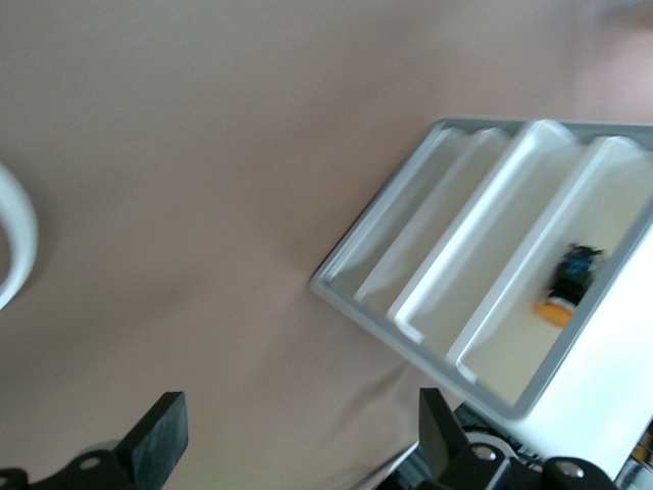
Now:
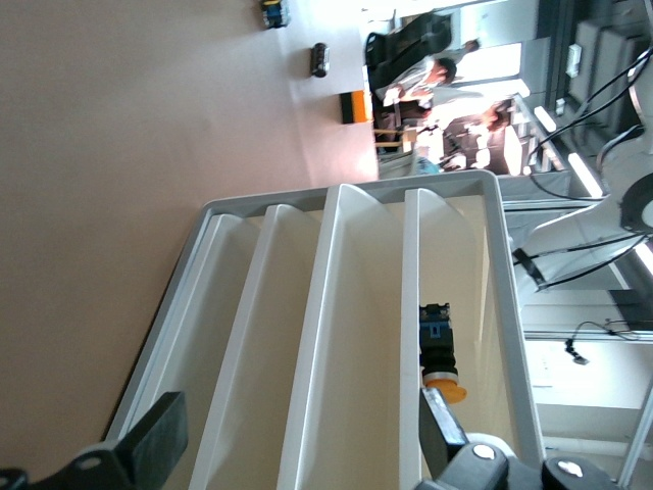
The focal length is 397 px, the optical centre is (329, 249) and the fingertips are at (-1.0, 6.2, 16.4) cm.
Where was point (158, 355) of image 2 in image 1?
[368, 221]
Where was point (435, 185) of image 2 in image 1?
[642, 136]
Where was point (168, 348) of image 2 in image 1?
[375, 217]
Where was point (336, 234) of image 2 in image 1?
[513, 163]
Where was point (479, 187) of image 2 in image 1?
out of view
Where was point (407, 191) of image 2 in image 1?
[598, 137]
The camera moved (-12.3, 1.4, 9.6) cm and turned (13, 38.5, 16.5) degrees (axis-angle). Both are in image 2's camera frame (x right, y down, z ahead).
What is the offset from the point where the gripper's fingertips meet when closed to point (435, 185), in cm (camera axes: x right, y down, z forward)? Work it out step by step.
Same point in image 1: (642, 136)
Lens distortion: small
Corrected for the turn = (642, 136) rotated by (-13, -38.5, -16.5) degrees = (303, 213)
Parallax in x = 303 - 435 = -132 px
Pixels from centre = 303 - 329 = -26 px
Depth = (focal length * move right - pixels from centre * move ahead) / parallax = (397 * (-12.3) - (-26) * 9.6) / (-132) = (-4883.1 - (-249.6)) / (-132) = -4633.5 / (-132) = 35.1 cm
Right of the camera = (x - centre x) * depth / focal length = (435 - 329) * 35.1 / 397 = 9.4 cm
Down from the camera = (y - centre y) * depth / focal length = (185 - 249) * 35.1 / 397 = -5.7 cm
Offset = (right, down, depth) - fingertips = (9.4, -5.7, 35.1) - (-1.0, 6.2, 16.4) = (10.4, -11.9, 18.7) cm
Would the fingertips close on that exact spot? no
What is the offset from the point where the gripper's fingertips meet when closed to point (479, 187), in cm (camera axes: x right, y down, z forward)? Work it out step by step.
Same point in image 1: out of view, so can't triangulate
Depth: about 34.1 cm
Right of the camera = (x - centre x) * depth / focal length = (479 - 329) * 34.1 / 397 = 12.9 cm
Down from the camera = (y - centre y) * depth / focal length = (187 - 249) * 34.1 / 397 = -5.3 cm
Offset = (right, down, depth) - fingertips = (12.9, -5.3, 34.1) - (-1.0, 6.2, 16.4) = (13.9, -11.5, 17.7) cm
Would the fingertips close on that exact spot? no
